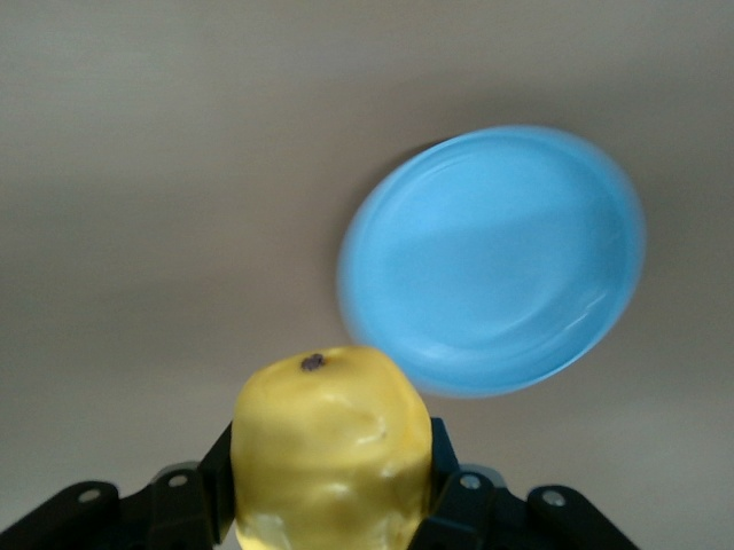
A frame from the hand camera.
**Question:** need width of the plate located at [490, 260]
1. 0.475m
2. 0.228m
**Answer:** 2. 0.228m

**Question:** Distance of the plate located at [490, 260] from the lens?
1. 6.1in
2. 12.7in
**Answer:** 2. 12.7in

